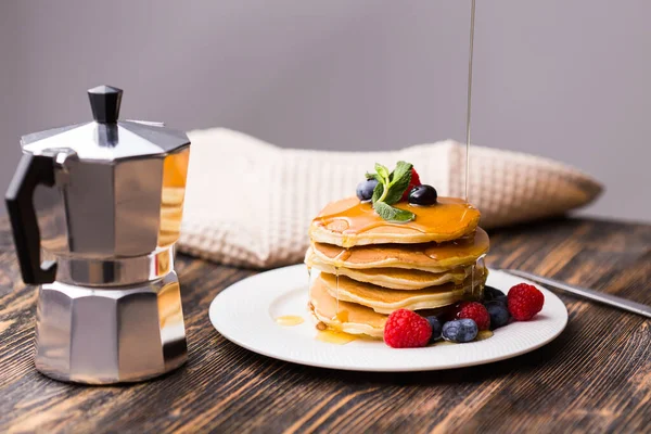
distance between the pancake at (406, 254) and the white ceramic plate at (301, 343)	76 millimetres
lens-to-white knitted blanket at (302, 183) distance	908 millimetres
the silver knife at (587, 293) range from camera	790 millimetres
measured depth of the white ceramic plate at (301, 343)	679 millimetres
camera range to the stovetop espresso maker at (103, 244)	627 millimetres
